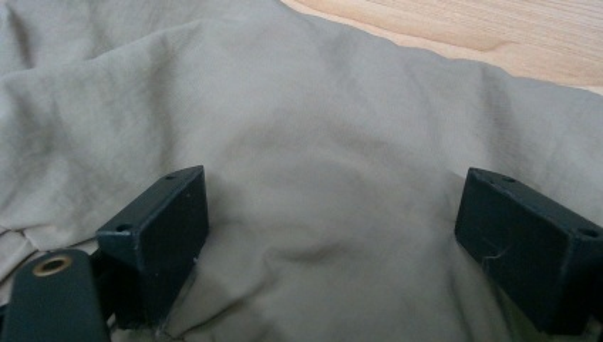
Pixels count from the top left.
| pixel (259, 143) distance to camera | 9.8 cm |
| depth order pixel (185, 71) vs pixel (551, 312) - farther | pixel (185, 71) |
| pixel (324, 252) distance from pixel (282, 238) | 1.3 cm |
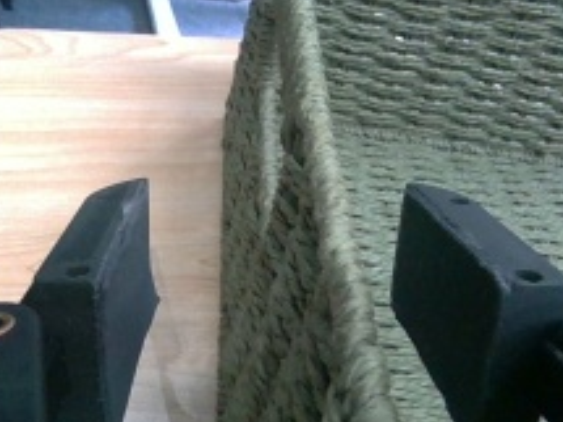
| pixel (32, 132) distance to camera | 27.5 cm |
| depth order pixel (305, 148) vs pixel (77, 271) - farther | pixel (305, 148) |
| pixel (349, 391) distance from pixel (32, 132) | 25.6 cm |
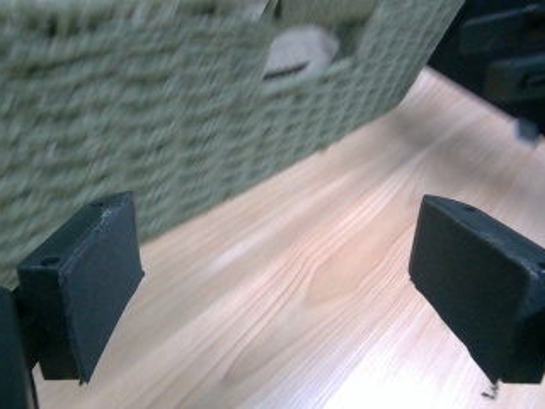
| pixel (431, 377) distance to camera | 18.6 cm |
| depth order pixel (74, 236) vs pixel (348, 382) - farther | pixel (348, 382) |
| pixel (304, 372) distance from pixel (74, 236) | 13.1 cm |
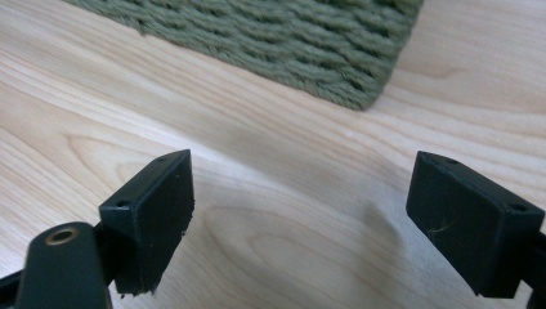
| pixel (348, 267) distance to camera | 10.0 cm |
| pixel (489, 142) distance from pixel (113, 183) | 16.8 cm |
